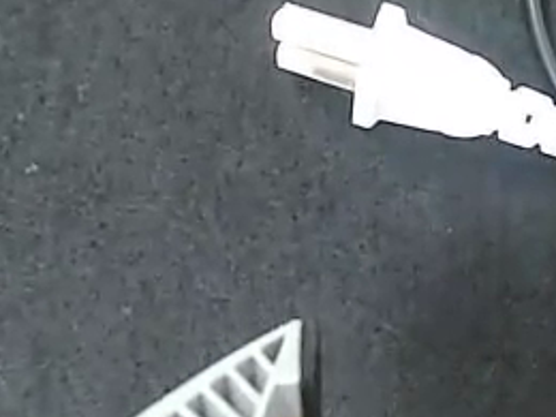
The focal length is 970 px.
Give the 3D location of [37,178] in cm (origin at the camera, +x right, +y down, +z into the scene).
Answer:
(-4.2, -0.5, 17.4)

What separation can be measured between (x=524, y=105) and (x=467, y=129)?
0.035ft

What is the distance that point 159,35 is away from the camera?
174mm

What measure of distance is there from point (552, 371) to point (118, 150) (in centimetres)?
8.4

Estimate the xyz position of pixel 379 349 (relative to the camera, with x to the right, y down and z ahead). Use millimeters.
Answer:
(17, 24, 164)

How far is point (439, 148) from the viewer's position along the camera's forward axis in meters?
0.17

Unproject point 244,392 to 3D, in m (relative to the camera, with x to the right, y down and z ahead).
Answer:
(-0.004, 0.021, 0.113)

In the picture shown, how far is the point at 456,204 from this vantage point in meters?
0.17

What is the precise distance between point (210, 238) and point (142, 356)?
0.90 inches

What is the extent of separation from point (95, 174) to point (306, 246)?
3.9 centimetres

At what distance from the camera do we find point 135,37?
0.17m

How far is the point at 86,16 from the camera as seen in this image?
176 mm

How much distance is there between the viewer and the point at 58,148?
6.85 inches

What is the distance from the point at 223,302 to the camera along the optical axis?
0.17 meters

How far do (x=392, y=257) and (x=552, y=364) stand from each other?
0.03 meters

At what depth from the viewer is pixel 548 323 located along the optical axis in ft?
0.53

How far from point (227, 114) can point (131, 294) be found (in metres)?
0.04

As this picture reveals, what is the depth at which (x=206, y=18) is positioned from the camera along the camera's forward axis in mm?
174
